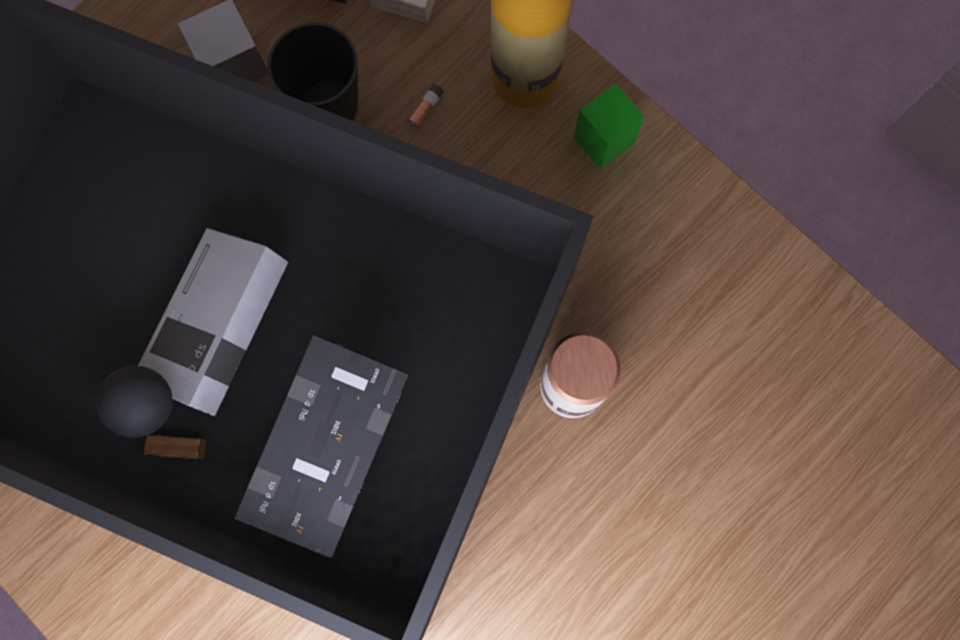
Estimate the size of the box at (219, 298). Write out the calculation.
Actual size ~ 16.7 cm
Edges: (173, 397), (247, 241)
Size in pixels = sqrt((247 - 173)**2 + (397 - 241)**2) = 173 px
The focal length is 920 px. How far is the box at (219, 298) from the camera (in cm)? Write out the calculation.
Distance = focal length * actual size / size in pixels = 920 * 16.7 / 173 = 88.8 cm
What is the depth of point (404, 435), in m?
0.926
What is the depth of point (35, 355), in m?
0.947
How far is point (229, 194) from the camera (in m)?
0.980
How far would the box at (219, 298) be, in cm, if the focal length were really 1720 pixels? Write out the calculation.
Distance = focal length * actual size / size in pixels = 1720 * 16.7 / 173 = 166.0 cm
